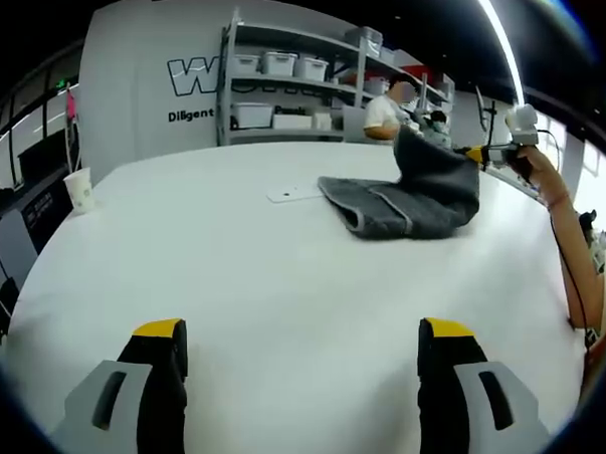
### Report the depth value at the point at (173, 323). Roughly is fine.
9 centimeters

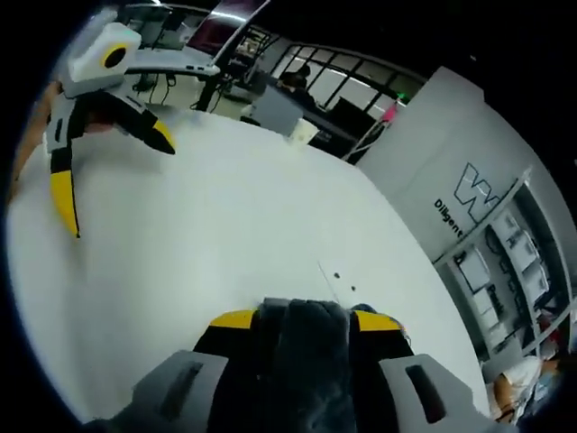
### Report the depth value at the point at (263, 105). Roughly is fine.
221 centimeters

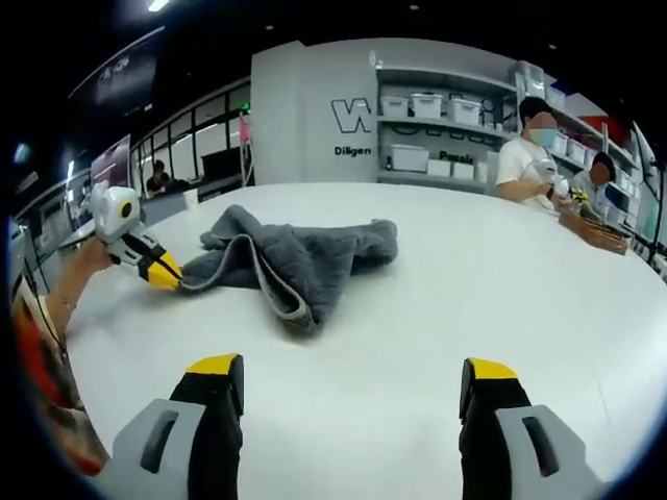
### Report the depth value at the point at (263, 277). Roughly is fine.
24 centimeters

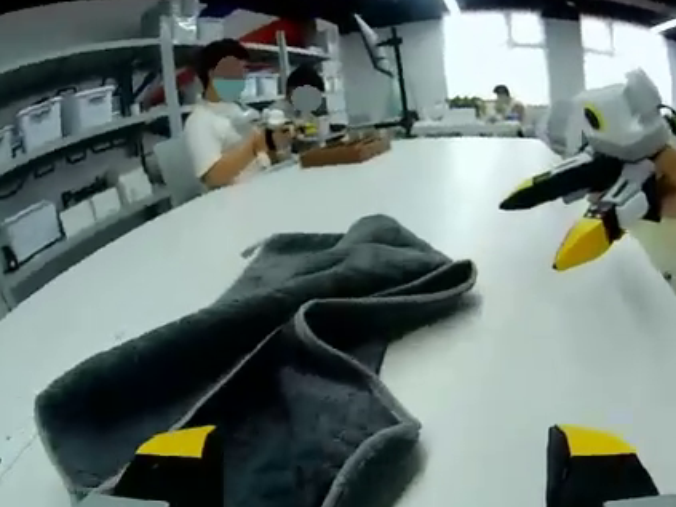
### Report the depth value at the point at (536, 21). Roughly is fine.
387 centimeters

